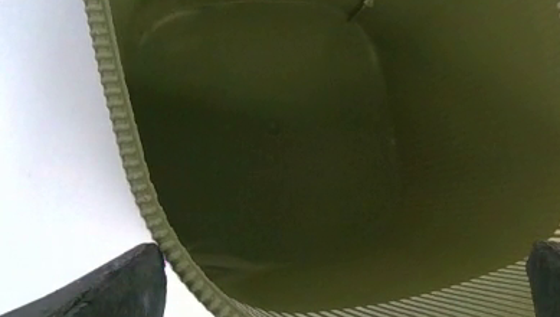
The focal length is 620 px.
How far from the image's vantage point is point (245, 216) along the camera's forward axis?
0.44 metres

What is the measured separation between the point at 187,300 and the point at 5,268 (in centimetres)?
11.8

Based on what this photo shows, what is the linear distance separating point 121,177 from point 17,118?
2.98 inches

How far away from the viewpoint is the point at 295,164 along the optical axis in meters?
0.45

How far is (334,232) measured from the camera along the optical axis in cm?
44.8

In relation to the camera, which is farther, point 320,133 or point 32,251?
point 320,133

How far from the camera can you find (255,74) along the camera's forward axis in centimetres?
45.5

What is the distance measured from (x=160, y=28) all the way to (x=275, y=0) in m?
0.08

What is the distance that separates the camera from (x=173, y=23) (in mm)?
444

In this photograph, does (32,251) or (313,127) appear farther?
(313,127)

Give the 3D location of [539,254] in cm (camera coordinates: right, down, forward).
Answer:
(6.0, 2.2, 13.6)

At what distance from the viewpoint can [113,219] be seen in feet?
1.43

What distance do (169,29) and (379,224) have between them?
0.659 feet

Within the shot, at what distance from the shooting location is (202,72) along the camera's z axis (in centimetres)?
44.8

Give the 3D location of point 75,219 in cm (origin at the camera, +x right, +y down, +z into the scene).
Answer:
(-13.5, 4.1, 43.2)

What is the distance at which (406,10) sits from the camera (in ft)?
1.31

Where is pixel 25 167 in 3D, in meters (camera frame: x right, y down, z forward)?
(-0.166, 0.007, 0.428)

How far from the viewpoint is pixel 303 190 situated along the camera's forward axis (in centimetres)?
45.2

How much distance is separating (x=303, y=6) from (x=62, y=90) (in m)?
0.18

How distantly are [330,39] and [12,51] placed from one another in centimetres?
21.6
